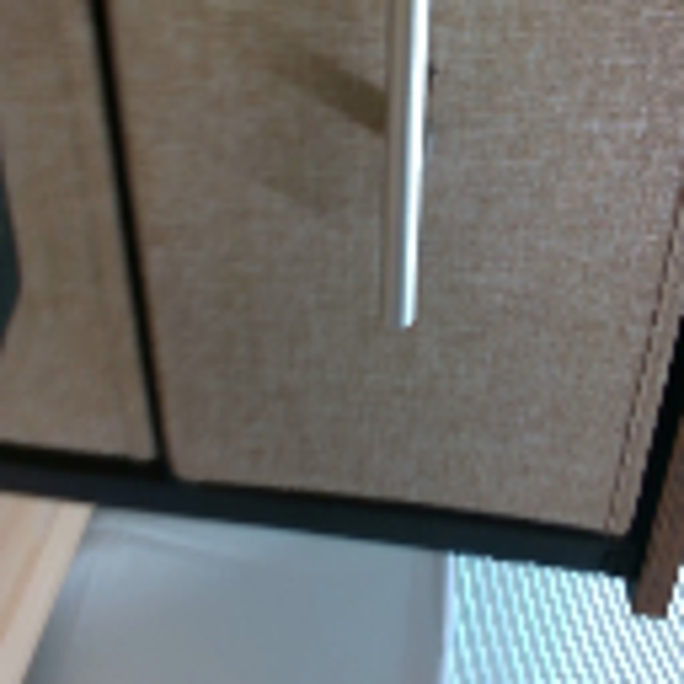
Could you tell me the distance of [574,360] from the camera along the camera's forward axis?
277mm

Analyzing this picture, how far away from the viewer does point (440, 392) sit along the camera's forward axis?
0.975 ft

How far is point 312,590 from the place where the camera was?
80.1 centimetres

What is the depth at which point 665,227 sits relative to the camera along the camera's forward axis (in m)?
0.25

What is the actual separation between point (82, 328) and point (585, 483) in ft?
0.78

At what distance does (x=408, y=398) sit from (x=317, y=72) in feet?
0.38

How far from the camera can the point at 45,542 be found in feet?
2.14

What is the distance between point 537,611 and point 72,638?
20.95 inches

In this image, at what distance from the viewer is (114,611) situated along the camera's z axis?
798 millimetres

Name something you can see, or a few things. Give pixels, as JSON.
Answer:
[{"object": "top drawer", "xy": [403, 243]}]

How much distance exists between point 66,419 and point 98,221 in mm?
86

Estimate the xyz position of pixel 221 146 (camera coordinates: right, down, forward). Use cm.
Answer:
(-4.9, -5.9, 26.9)

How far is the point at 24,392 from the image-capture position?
32.5 centimetres

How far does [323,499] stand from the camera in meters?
0.33

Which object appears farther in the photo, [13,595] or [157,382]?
[13,595]

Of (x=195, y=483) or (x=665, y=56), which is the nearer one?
(x=665, y=56)

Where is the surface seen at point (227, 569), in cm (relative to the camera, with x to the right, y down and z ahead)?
(-14.7, 21.7, 83.9)
